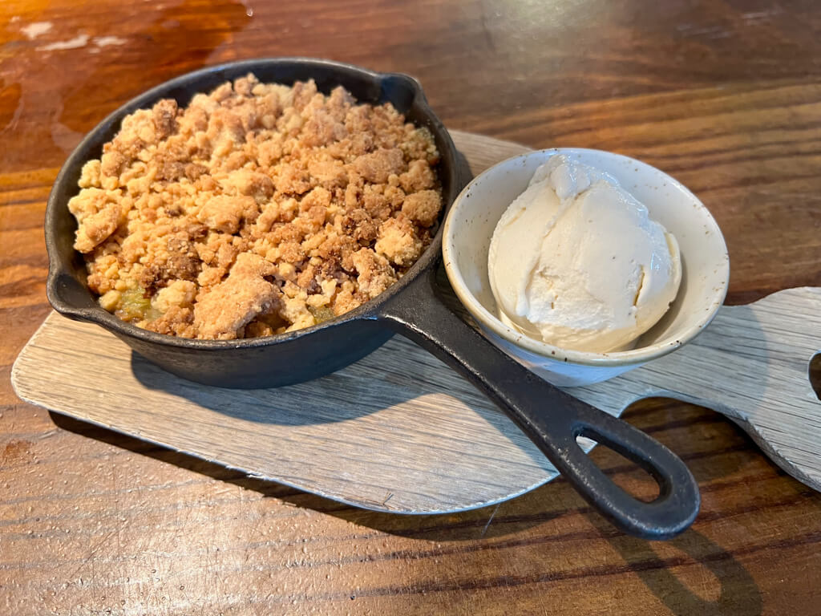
Let me know the depth of the white ceramic bowl. Measure in centimeters. No need to be exact.
27 cm
I want to know how far the scoop of vanilla ice cream is from the camera. Measure in centimeters. No need to be exact.
24 cm
If you stretched a string from the scoop of vanilla ice cream @ (581, 261) straight to the dessert portion @ (255, 209), how long would it be, in centimeters? No need to be exact.
13 cm
Guess how far the dessert portion @ (255, 209) is from the lens. Measure in centimeters. No need to be exact.
27 cm
Under 40 cm from the camera, the cast iron skillet?
Yes
Estimate, in the real 3D scene, the distance from the cast iron skillet @ (375, 314) to the white ceramic bowl @ (659, 205). Measure in centimeters. No need to be exact.
12 cm
